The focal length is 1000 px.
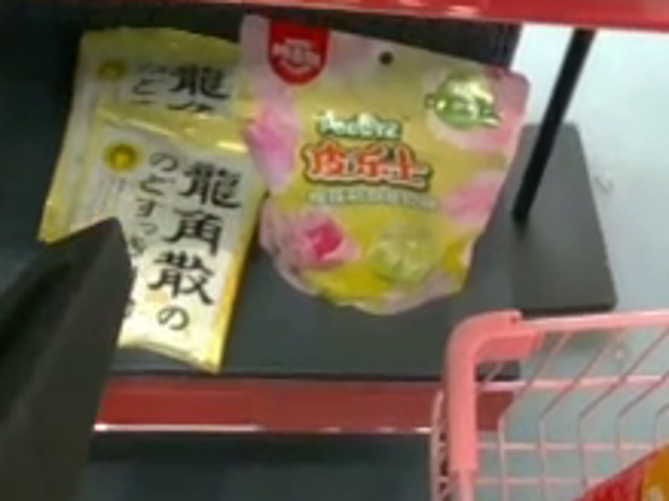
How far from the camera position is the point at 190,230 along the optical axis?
714 mm

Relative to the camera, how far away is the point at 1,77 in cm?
79.8

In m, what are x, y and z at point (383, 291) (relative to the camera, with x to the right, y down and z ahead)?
(0.035, 0.031, 0.691)

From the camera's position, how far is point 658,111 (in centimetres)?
155.2

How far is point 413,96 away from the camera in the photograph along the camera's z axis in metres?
0.589

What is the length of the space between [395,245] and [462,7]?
1.062ft

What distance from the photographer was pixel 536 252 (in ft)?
4.441

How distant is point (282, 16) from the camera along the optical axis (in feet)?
1.954

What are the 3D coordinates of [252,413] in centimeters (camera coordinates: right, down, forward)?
(-5.6, 11.6, 70.2)

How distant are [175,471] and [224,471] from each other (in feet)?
0.165

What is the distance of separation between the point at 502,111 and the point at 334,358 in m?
0.217

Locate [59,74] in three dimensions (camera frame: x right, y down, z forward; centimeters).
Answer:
(-20.9, -13.3, 80.3)

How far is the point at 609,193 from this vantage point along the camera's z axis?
1.473 m

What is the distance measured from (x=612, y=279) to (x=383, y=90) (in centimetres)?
89.7

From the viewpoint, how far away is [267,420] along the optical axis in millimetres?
704

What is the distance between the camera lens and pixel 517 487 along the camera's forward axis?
3.666 feet
